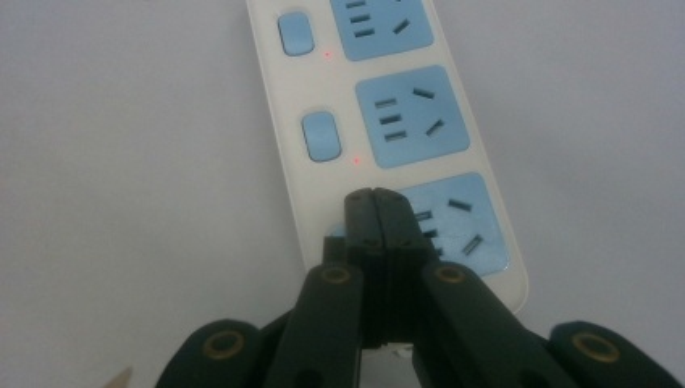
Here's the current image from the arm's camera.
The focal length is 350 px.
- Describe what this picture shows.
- A dark robotic gripper is positioned over a white power strip with blue sockets and switches on a plain pale surface.
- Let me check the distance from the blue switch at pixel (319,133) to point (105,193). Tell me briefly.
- distance from the blue switch at pixel (319,133) to point (105,193) is roughly 3.8 inches
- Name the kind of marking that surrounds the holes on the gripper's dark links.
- Brassy rings
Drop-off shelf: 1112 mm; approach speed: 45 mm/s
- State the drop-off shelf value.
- 1112 mm
